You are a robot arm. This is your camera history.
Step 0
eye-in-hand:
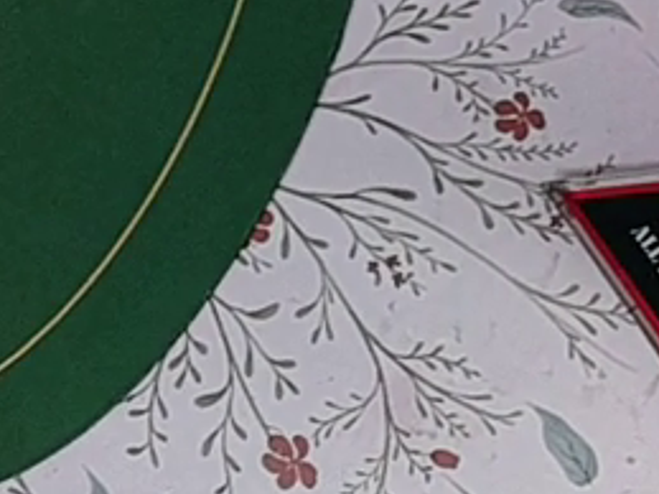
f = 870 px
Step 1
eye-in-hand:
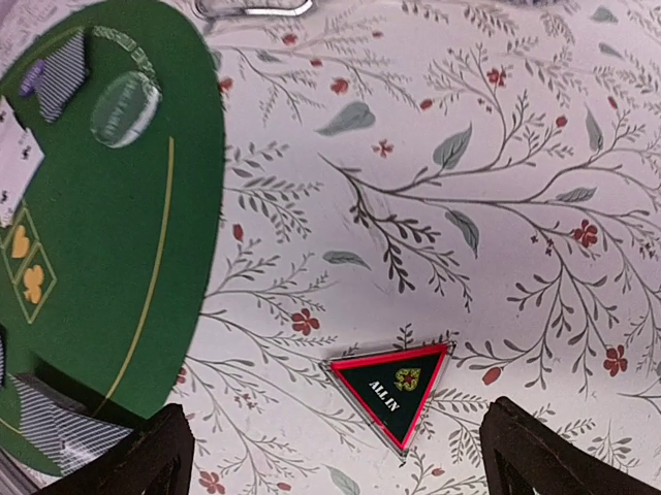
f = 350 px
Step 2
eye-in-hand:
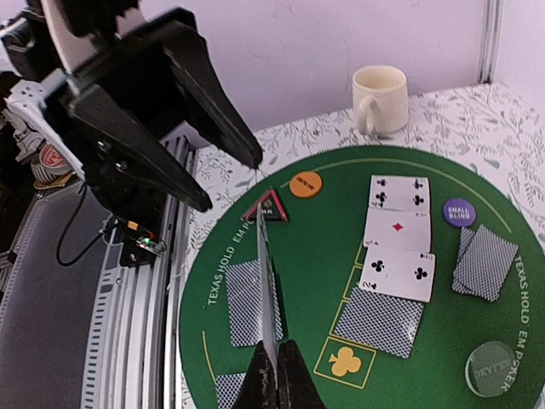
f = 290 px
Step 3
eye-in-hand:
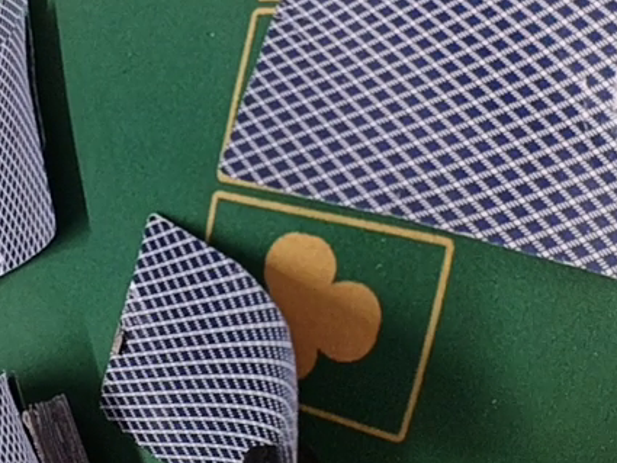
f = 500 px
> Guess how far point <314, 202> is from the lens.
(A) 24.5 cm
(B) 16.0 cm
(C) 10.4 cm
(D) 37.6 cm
C
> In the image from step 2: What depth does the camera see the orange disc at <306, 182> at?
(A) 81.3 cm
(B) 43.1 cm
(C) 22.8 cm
B
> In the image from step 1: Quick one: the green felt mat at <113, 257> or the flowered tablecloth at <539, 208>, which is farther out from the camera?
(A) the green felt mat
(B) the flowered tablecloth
A
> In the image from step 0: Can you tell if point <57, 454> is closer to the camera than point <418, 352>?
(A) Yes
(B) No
B
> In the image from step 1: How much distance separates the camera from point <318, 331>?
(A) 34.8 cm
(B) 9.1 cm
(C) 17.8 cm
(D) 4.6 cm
C
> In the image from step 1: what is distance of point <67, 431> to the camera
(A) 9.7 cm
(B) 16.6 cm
B
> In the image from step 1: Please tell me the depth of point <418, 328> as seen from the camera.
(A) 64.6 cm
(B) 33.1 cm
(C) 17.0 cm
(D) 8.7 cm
C
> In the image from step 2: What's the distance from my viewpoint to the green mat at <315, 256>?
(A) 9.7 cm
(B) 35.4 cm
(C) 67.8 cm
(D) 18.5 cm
B
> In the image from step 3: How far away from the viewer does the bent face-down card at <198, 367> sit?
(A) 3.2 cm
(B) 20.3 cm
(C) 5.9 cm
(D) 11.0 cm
D
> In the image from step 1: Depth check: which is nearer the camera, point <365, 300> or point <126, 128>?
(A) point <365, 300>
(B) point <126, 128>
A
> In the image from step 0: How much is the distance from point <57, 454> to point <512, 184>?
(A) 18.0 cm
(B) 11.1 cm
A
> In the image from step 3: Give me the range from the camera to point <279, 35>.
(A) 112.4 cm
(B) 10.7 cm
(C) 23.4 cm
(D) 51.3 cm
B
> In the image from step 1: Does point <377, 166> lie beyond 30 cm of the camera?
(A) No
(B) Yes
A
